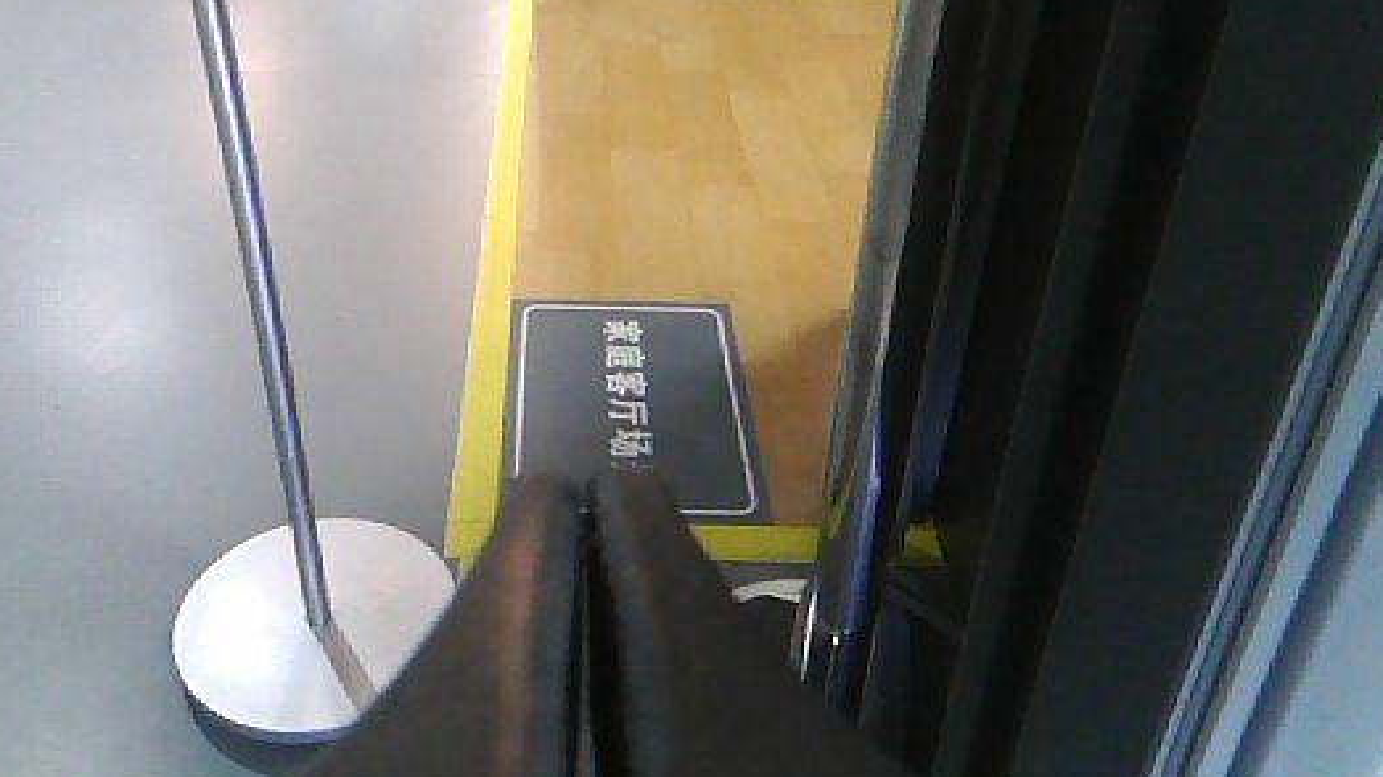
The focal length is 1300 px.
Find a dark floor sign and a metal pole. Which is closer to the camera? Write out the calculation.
Dark floor sign: pixel (620, 384), depth ≈ 165.2 cm
Metal pole: pixel (236, 154), depth ≈ 99.3 cm
Comparison: 99.3 < 165.2
Closer: metal pole
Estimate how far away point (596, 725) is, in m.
0.103
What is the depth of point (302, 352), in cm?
170.2
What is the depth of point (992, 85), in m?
1.039
